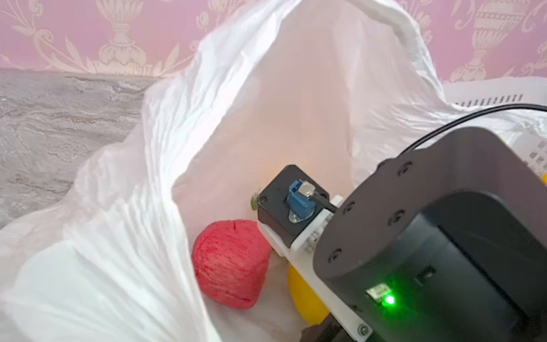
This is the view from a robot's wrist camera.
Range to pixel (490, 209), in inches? 4.9 inches.
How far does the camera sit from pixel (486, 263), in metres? 0.133 metres.
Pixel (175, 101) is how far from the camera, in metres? 0.148 metres.
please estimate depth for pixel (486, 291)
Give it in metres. 0.136 metres.
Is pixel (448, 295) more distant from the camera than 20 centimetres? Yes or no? No.
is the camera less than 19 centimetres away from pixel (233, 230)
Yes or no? No.
